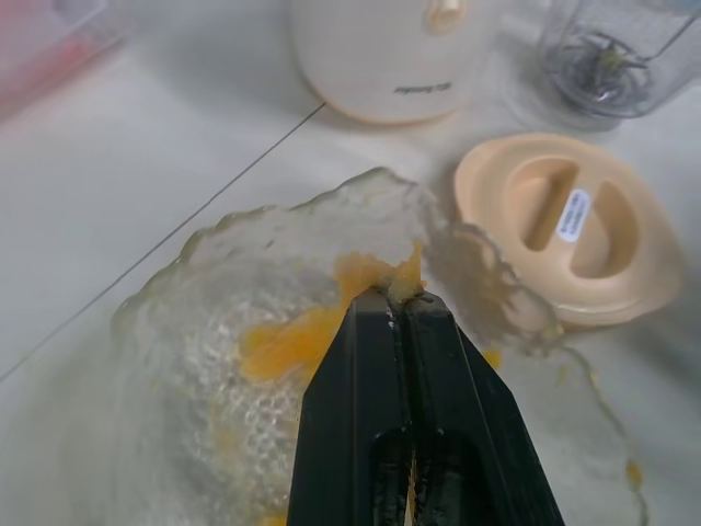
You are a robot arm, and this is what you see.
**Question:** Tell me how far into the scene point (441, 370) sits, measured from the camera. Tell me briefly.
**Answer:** 6.7cm from the camera.

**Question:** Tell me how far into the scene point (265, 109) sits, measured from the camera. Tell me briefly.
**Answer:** 28.5cm from the camera.

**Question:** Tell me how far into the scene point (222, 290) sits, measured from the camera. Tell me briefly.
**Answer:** 20.4cm from the camera.

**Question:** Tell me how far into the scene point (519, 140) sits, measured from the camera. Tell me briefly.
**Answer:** 27.9cm from the camera.

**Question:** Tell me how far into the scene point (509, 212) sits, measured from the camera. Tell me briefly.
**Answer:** 25.8cm from the camera.

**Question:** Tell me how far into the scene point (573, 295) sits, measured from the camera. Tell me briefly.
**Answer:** 23.5cm from the camera.

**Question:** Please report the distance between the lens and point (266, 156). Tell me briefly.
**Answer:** Somewhere near 26.9cm.

